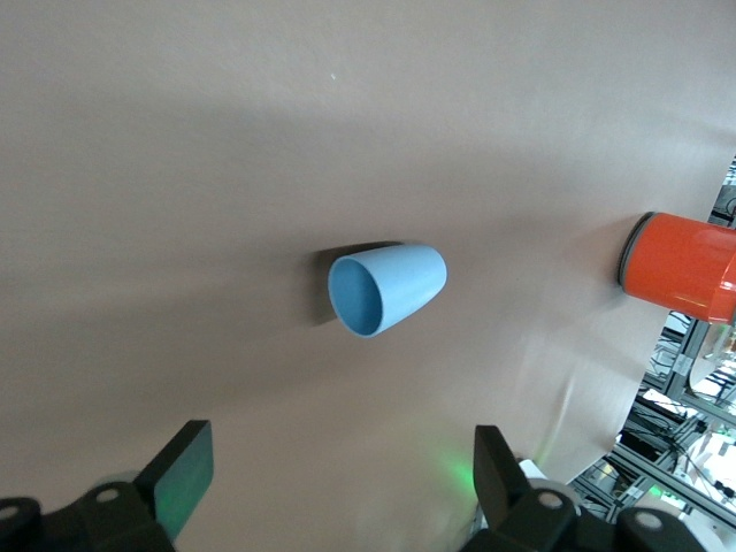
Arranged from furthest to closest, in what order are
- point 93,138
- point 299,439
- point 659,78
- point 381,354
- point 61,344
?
point 659,78 > point 381,354 > point 299,439 > point 61,344 > point 93,138

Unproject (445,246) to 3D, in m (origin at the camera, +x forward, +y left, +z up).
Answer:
(0.531, -0.088, 0.041)

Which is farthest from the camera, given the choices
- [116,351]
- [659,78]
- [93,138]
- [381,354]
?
[659,78]

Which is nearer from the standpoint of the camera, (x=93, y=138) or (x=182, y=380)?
(x=93, y=138)

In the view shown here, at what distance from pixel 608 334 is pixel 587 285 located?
0.246m

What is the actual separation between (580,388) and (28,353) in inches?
40.13

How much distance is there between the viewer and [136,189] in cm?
30.2

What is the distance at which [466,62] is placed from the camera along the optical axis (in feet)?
1.476

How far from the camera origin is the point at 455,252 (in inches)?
21.57

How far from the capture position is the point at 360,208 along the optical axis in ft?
1.411

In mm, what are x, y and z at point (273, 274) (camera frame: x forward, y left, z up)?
(394, 87, 6)

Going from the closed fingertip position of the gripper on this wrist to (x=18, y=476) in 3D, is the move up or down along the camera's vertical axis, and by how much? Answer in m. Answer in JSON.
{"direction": "down", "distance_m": 0.078}

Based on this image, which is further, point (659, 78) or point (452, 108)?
point (659, 78)

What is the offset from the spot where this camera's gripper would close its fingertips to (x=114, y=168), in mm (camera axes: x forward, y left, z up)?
(126, 158, 136)

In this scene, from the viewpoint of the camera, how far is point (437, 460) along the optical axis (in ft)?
2.302

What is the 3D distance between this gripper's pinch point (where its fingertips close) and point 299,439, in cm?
34.9

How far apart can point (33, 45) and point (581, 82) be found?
0.597 m

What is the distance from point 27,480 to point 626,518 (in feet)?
1.285

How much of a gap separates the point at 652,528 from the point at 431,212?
0.420 meters

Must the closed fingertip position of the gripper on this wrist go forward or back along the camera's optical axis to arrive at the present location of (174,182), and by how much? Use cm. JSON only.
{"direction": "forward", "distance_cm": 15.1}

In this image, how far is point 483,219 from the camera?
55.9 centimetres

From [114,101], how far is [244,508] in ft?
1.330

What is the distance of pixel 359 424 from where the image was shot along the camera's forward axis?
544mm

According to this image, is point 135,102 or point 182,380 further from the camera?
point 182,380

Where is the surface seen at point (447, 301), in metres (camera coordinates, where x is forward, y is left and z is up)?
(0.571, -0.098, -0.027)

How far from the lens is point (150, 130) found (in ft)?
0.969

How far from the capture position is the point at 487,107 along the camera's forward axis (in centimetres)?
49.2
